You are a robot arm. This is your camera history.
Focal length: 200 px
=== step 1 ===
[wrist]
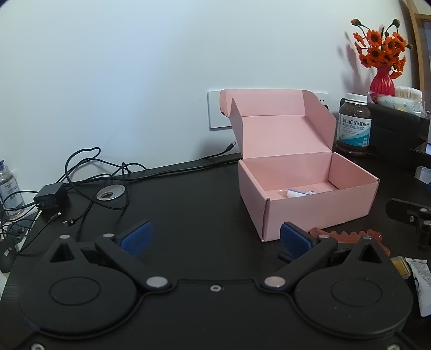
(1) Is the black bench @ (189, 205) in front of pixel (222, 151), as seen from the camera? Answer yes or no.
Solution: Yes.
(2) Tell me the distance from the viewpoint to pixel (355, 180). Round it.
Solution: About 10 inches.
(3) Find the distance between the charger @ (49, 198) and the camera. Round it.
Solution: About 11 inches.
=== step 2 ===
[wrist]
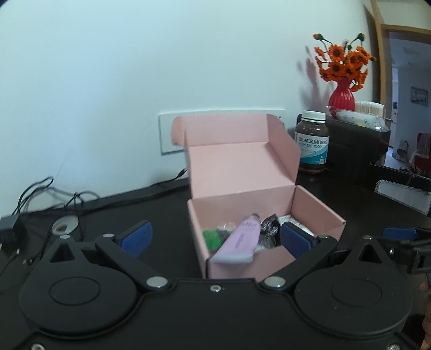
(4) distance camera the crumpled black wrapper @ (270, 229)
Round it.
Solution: About 10 inches.
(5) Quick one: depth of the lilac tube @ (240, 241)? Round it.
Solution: About 8 inches.
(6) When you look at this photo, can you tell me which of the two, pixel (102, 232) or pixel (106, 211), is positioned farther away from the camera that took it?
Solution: Pixel (106, 211).
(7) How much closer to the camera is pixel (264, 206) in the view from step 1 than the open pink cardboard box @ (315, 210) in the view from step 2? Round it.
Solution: 3 inches.
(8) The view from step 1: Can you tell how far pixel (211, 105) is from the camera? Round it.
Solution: About 18 inches.
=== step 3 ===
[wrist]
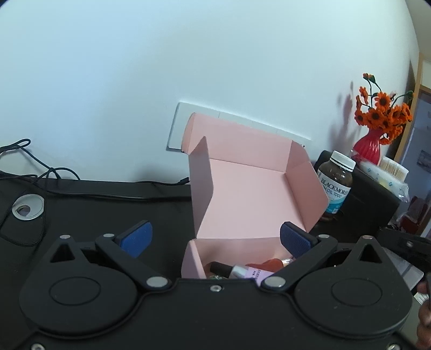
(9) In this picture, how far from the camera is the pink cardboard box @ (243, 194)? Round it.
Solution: About 10 inches.
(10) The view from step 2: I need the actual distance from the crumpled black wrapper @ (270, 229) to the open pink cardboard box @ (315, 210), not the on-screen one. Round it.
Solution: About 3 inches.
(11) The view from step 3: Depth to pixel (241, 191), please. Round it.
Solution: About 10 inches.
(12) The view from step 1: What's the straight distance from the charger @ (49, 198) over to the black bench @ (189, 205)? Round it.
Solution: About 10 inches.
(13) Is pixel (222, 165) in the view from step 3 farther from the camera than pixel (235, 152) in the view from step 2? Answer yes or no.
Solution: No.
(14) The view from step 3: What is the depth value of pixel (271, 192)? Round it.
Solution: About 11 inches.
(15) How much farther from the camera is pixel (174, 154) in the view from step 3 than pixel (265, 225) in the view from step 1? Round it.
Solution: 7 inches.
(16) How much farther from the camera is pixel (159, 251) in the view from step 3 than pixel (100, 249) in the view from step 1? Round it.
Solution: 6 inches.
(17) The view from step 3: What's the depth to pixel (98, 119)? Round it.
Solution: About 11 inches.
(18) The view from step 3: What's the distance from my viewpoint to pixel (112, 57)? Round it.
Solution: About 10 inches.
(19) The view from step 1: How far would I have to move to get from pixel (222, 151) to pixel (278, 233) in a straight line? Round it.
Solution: About 13 inches.
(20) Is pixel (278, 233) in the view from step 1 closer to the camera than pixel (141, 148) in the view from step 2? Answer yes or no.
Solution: Yes.
